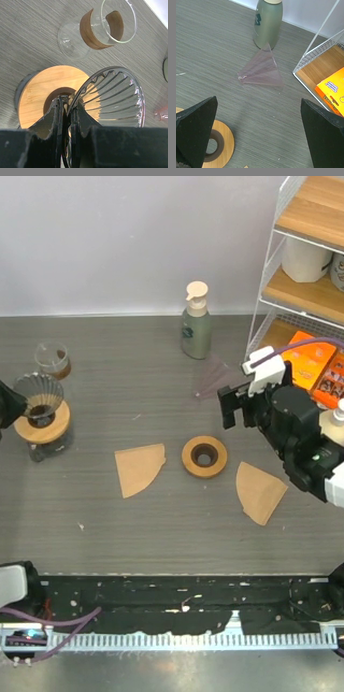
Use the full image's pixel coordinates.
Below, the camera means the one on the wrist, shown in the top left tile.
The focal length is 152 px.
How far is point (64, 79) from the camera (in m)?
0.20
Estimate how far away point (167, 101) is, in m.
0.50
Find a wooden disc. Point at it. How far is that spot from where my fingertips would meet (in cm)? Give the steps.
Where the fingertips would meet: at (67, 103), depth ≈ 14.9 cm
Wooden disc: at (41, 89), depth ≈ 19.0 cm
Forward = object depth - fingertip depth = 19.0 - 14.9 = 4.1 cm
Right of the fingertips ≈ -3.4 cm
Down from the fingertips ≈ -1.2 cm
Distance = sqrt(forward^2 + right^2 + down^2) = sqrt(4.1^2 + (-3.4)^2 + (-1.2)^2) = 5.5 cm
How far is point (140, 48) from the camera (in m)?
0.43
